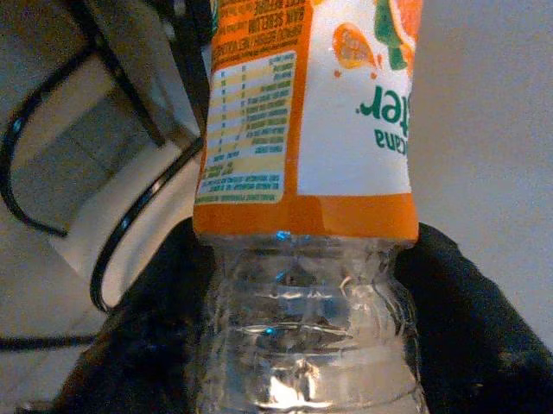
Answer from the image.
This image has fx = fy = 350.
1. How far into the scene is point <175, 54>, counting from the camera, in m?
Around 0.297 meters.
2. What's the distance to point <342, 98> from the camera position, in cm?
Around 6.8 centimeters.
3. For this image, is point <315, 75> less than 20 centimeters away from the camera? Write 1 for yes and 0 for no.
1
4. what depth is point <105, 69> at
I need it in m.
Around 0.531 meters.
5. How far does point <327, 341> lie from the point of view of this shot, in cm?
Around 7.2 centimeters.
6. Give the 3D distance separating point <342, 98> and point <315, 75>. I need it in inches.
Around 0.3 inches.
